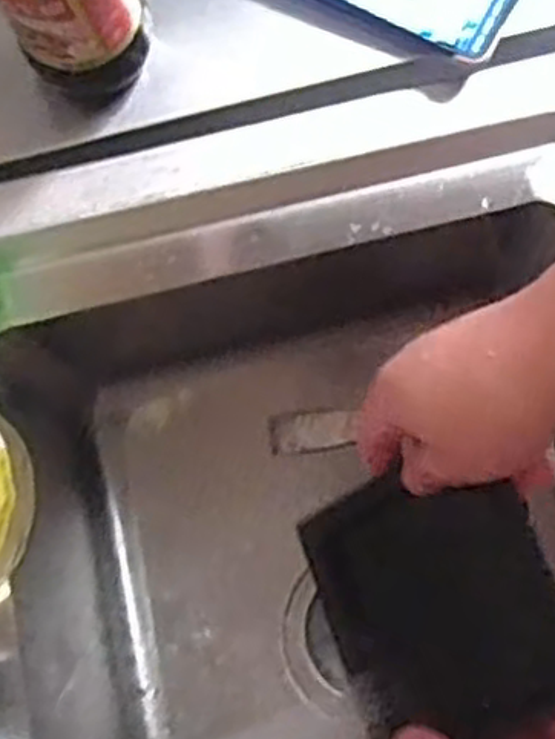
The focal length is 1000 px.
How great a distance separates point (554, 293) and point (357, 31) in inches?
9.03

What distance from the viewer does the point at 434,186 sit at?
1.747ft

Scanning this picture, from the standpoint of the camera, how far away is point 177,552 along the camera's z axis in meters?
0.740

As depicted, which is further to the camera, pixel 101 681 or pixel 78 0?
pixel 101 681

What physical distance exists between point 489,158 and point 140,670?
16.41 inches

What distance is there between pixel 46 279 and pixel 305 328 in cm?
22.6

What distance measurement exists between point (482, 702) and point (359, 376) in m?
0.275

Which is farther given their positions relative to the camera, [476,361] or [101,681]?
[101,681]

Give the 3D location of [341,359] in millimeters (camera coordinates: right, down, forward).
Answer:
(48, -9, 736)

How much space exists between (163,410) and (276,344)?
0.092 metres

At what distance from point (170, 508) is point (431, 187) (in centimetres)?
32.5

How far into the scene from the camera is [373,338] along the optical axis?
733 mm

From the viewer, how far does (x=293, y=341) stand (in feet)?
2.407

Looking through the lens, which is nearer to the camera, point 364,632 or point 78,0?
point 78,0

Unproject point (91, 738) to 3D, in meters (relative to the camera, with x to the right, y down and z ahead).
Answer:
(-0.111, 0.223, 0.667)

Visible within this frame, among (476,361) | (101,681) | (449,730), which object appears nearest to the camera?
(476,361)

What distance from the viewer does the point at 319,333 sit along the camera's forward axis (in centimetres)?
73.1

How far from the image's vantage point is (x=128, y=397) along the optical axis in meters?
0.733

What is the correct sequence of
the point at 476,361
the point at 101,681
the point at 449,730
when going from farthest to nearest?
the point at 101,681
the point at 449,730
the point at 476,361

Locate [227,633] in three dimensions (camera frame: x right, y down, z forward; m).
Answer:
(-0.032, 0.181, 0.735)

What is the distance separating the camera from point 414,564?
1.816 ft

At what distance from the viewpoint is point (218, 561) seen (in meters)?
0.743

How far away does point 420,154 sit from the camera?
0.540 meters
